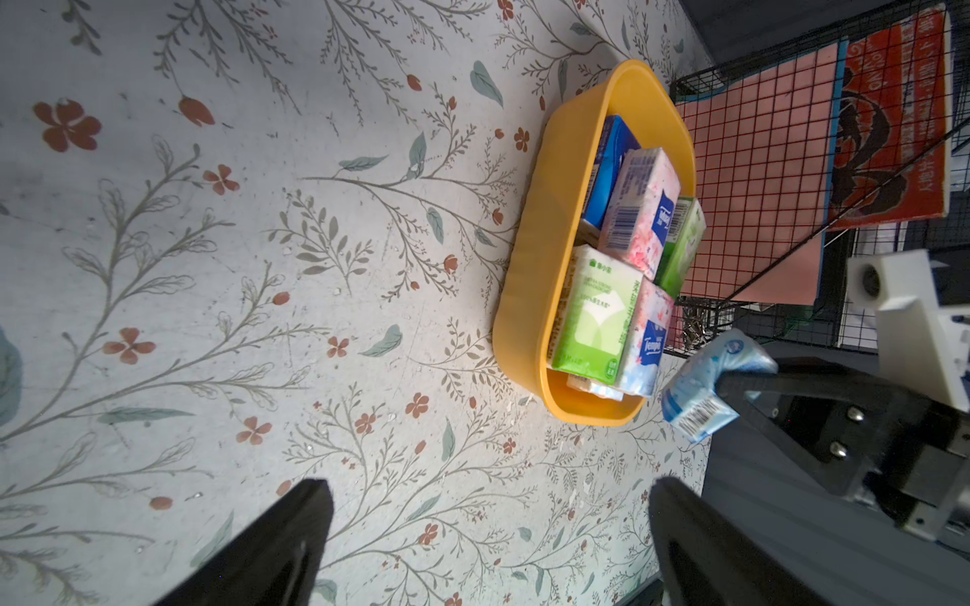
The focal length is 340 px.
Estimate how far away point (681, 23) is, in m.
0.395
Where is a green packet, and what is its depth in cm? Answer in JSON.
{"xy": [601, 287], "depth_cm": 20.1}
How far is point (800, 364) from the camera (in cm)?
22.9
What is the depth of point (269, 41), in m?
0.158
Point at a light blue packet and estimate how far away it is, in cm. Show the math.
Position in the image: (698, 413)
Opposite edges: (677, 427), (755, 341)
Apparent size = √((755 - 677)² + (427 - 341)²) = 116 px
True size ≈ 7.5 cm
Depth = focal length · true size / apparent size = 340 · 7.5 / 116 = 22.0 cm
